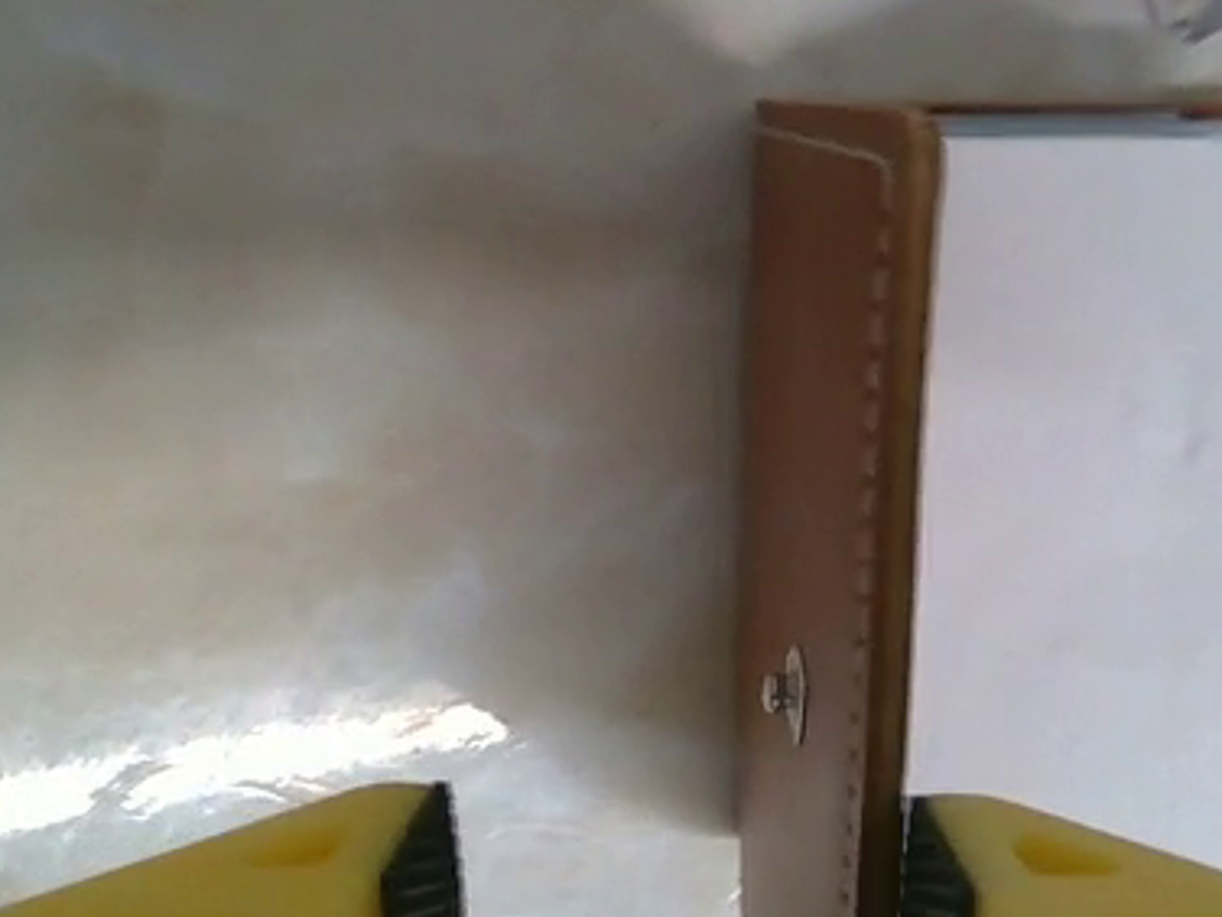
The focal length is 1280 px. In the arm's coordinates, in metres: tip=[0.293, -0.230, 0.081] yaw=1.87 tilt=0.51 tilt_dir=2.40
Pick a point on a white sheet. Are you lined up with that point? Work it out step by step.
White sheet: pixel (1132, 505)
Where the gripper would land: (433, 565)
Gap right in the picture ≈ 0.069 m
Gap up in the picture ≈ 0.010 m
Picture right, in the arm's axes = (cos(yaw), sin(yaw)) = (cos(1.87), sin(1.87)) = (-0.295, 0.956)
Picture up, in the arm's axes = (-sin(yaw), cos(yaw)) = (-0.956, -0.295)
Move = gap right · picture right + gap up · picture up = 0.069 · (-0.295, 0.956) + 0.010 · (-0.956, -0.295) = (-0.030, 0.063) m
Goal = tip + move = (0.293, -0.230) + (-0.030, 0.063) = (0.263, -0.167) m
Distance to move = √((-0.030)² + 0.063²) = 0.070 m
Lined up (within 0.02 m)? 0.070 ≥ 0.02, so no
